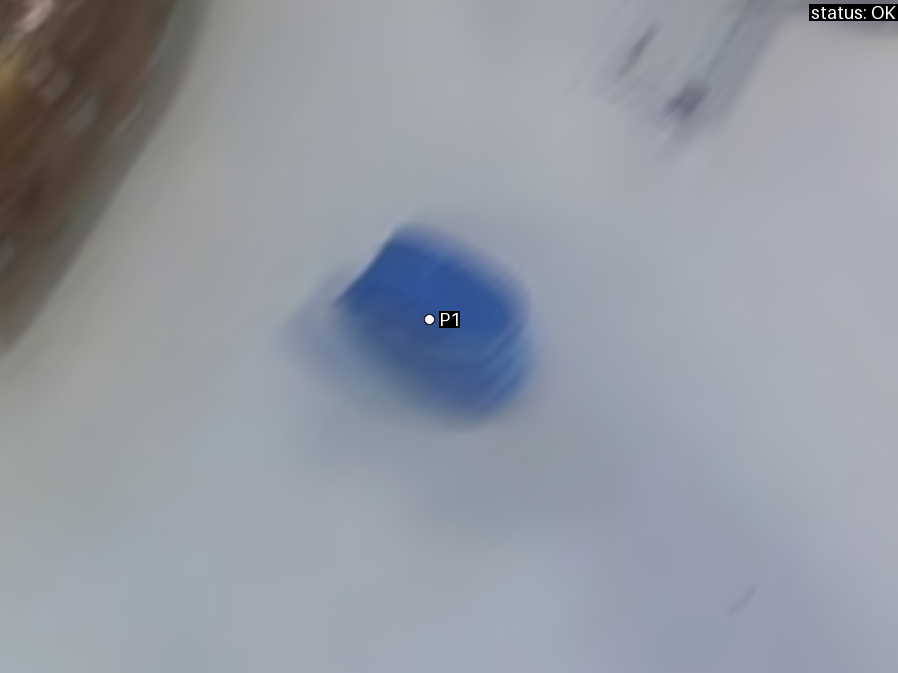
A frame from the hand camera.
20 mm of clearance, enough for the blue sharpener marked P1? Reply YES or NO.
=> NO
